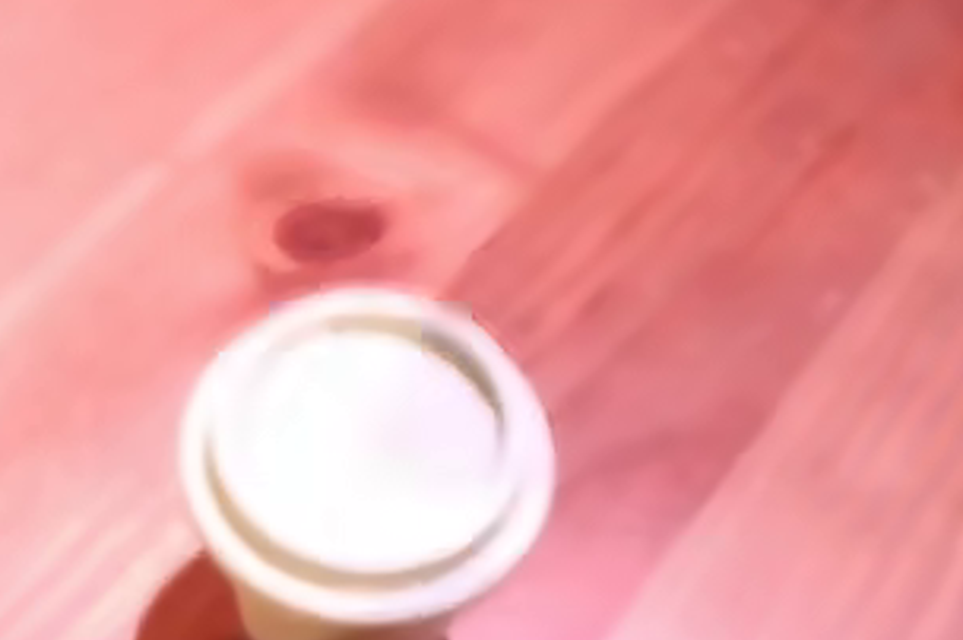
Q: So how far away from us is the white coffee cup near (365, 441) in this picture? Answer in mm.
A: Around 139 millimeters.
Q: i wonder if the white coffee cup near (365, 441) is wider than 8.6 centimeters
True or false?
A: False.
